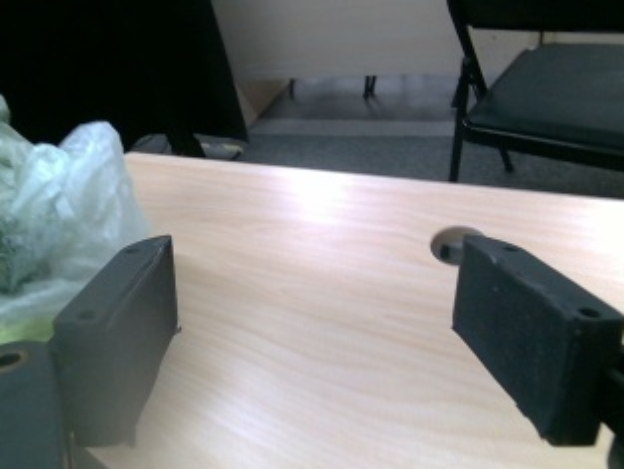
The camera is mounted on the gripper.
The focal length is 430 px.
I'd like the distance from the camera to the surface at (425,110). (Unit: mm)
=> Maybe 1811 mm.
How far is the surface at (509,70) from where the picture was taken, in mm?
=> Its depth is about 1055 mm.
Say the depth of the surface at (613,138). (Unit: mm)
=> Roughly 818 mm from the viewpoint.
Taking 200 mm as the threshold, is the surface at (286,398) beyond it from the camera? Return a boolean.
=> True
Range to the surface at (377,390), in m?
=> It's 0.319 m away.
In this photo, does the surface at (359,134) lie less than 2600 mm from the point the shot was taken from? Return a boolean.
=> True
